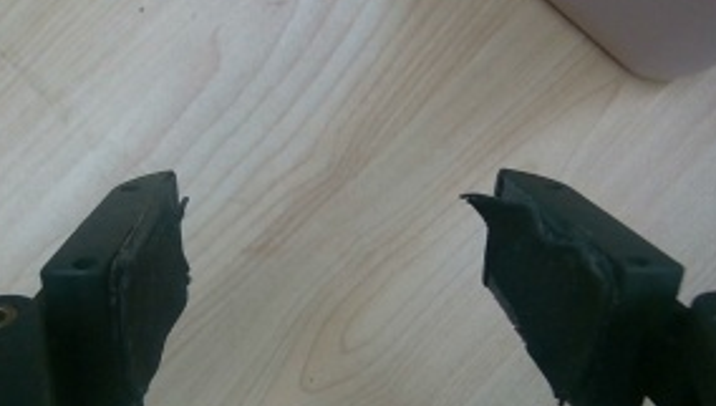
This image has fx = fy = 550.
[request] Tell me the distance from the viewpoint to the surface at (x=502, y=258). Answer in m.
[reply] 0.109 m.
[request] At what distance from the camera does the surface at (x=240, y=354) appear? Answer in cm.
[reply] 20.7 cm.
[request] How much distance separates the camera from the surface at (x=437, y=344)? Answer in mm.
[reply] 212 mm.
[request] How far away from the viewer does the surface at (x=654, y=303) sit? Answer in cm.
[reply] 7.8 cm.
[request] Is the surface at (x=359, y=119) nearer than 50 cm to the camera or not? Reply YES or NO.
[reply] YES.
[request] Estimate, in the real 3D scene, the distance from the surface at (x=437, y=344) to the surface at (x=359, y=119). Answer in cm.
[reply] 9.3 cm.
